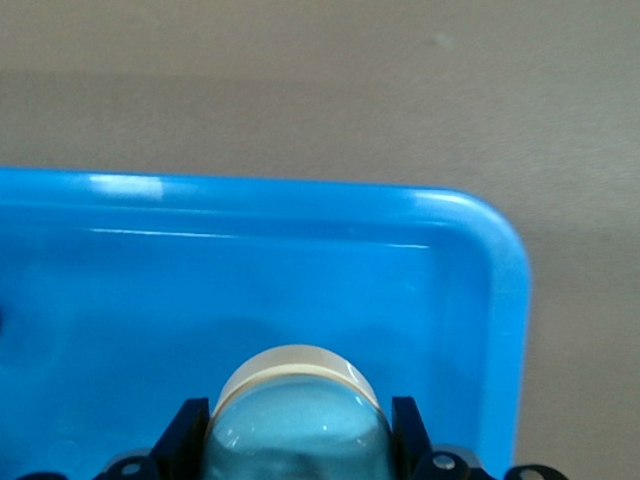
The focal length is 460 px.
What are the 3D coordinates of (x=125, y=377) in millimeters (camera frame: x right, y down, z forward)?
(-88, 62, 208)

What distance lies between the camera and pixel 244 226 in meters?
0.194

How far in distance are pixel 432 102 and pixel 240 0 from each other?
90 mm

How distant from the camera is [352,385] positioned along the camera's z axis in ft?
0.447

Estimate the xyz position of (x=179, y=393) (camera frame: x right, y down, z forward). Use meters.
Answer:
(-0.063, 0.070, 0.208)

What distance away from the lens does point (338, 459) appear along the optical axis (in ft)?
0.388

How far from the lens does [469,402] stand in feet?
0.593

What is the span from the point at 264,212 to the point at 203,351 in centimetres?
7.9

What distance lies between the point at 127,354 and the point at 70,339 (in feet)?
0.088

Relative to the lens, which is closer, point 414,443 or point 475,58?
point 414,443

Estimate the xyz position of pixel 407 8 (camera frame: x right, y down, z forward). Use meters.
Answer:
(0.036, -0.095, 0.188)

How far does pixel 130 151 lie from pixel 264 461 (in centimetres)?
14.3

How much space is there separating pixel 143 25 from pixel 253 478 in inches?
7.08

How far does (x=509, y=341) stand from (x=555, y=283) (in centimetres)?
4.7

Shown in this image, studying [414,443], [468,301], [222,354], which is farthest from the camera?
[222,354]

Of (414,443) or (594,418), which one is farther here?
(594,418)

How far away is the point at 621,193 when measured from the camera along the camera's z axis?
0.191m

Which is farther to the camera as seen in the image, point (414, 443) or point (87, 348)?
point (87, 348)

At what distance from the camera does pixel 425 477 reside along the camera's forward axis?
4.12 inches

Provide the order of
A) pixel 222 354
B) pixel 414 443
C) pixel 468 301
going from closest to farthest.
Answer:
pixel 414 443 → pixel 468 301 → pixel 222 354

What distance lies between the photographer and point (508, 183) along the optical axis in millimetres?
193

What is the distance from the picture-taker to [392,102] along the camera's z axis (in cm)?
19.2

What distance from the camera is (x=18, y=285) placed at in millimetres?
206
